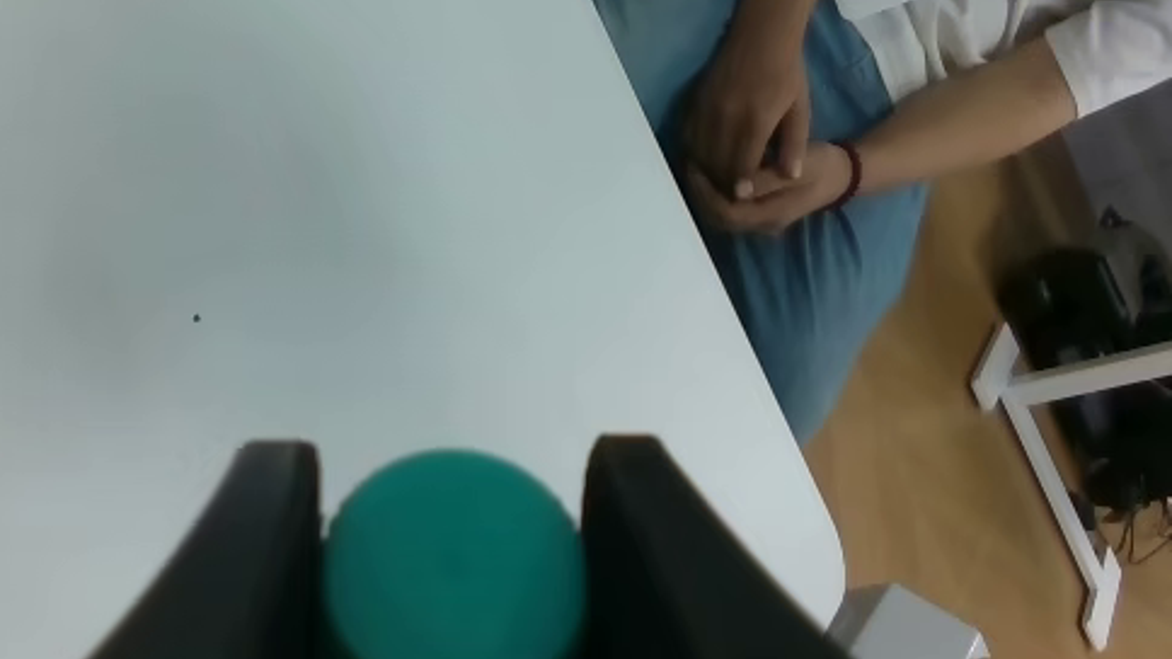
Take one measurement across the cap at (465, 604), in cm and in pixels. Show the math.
Actual span ≈ 1.9 cm
Edge pixels: (323, 604), (584, 604)
Apparent span = 584 − 323 = 261 px
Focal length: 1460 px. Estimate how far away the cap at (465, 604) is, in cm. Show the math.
Depth = focal length × actual span / apparent span = 1460 × 1.9 / 261 = 10.6 cm
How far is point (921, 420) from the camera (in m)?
2.106
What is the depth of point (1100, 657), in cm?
231.6
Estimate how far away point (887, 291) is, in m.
1.125
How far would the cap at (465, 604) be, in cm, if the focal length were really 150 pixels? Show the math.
Depth = focal length × actual span / apparent span = 150 × 1.9 / 261 = 1.1 cm
